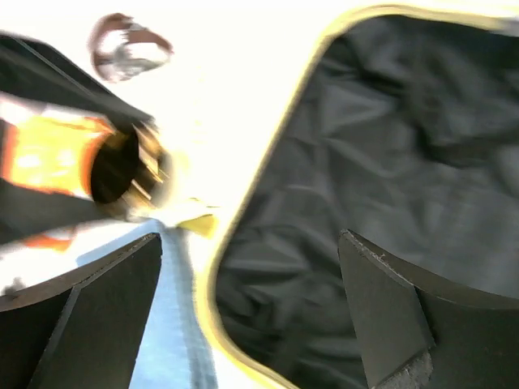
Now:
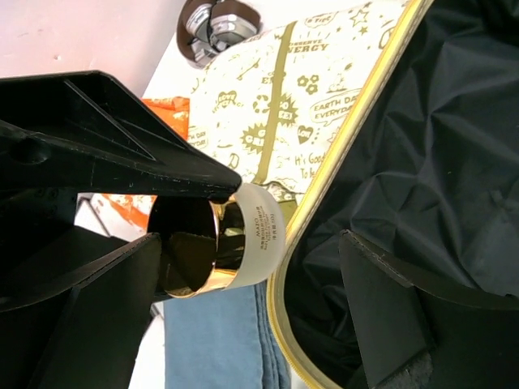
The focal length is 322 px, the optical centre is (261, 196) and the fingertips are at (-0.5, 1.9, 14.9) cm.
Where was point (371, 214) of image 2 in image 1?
[280, 221]
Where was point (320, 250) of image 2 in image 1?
[242, 255]
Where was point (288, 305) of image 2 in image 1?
[217, 306]
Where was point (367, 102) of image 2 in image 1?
[279, 130]
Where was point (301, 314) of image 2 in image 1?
[227, 312]
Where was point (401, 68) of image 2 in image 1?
[300, 103]
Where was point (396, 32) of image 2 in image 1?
[296, 76]
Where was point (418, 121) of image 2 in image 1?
[313, 145]
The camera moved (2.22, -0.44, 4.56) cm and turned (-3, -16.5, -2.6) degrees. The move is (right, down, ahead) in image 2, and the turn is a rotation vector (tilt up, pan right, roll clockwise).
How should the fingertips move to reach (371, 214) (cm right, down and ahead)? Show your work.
Match in image 1: (280, 221)
Lens distortion: small
Corrected for the turn = (280, 221) rotated by (3, 16.5, 2.6) degrees = (376, 208)
Disparity in y = 208 − 214 = -6 px, too small to triangulate
Depth ≈ 32.9 cm
Right of the camera = (x − centre x) × depth ÷ focal length = (371 − 261) × 32.9 ÷ 322 = 11.2 cm
Down from the camera = (y − centre y) × depth ÷ focal length = (214 − 196) × 32.9 ÷ 322 = 1.8 cm
Offset = (right, down, depth) − fingertips = (11.2, 1.8, 32.9) − (-0.5, 1.9, 14.9) = (11.7, -0.1, 18.0) cm
Between the fingers? no
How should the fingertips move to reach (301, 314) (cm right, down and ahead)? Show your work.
Match in image 1: (227, 312)
Lens distortion: small
Corrected for the turn = (227, 312) rotated by (3, 16.5, 2.6) degrees = (315, 295)
Disparity in y = 295 − 314 = -19 px
Pixels from centre = 295 − 196 = 99 px
Depth = (focal length × move down − pixels from centre × move ahead) ÷ disparity = (322 × (-0.44) − 99 × 4.56) ÷ (-19) = (-141.68 − 451.44) ÷ (-19) = -593.12 ÷ (-19) = 31.2 cm
Right of the camera = (x − centre x) × depth ÷ focal length = (301 − 261) × 31.2 ÷ 322 = 3.9 cm
Down from the camera = (y − centre y) × depth ÷ focal length = (314 − 196) × 31.2 ÷ 322 = 11.4 cm
Offset = (right, down, depth) − fingertips = (3.9, 11.4, 31.2) − (-0.5, 1.9, 14.9) = (4.4, 9.5, 16.3) cm
Between the fingers? no
